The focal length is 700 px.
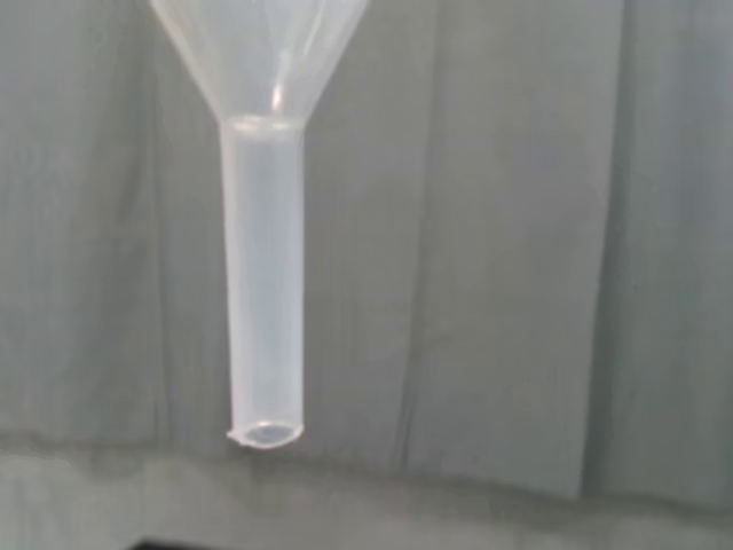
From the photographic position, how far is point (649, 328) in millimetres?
891

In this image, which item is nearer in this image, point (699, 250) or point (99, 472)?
point (699, 250)

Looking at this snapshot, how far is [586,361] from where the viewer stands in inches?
35.56

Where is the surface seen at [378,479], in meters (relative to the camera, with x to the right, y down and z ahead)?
(0.013, 0.297, 1.024)

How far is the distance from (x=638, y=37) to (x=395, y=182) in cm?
33.4

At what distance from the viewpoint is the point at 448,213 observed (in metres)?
0.900

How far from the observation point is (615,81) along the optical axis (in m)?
0.841

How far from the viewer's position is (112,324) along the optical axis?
1035mm

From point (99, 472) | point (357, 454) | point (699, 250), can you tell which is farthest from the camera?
point (99, 472)

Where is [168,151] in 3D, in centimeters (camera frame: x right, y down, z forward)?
(-27.8, -17.3, 97.4)

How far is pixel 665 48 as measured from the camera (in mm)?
833

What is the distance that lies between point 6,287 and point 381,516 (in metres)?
0.652

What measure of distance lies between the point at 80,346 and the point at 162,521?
30.6 centimetres

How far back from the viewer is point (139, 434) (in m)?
1.059

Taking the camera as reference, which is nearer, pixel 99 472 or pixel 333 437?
pixel 333 437

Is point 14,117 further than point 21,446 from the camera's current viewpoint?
No

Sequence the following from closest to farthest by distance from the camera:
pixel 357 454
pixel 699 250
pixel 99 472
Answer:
pixel 699 250 → pixel 357 454 → pixel 99 472

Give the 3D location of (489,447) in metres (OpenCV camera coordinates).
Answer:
(0.161, 0.230, 0.942)

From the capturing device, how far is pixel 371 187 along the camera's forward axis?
0.910 metres

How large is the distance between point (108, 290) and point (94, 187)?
150mm

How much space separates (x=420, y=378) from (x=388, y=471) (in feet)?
0.502

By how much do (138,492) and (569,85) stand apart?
869mm

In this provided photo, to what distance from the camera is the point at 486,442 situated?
942mm
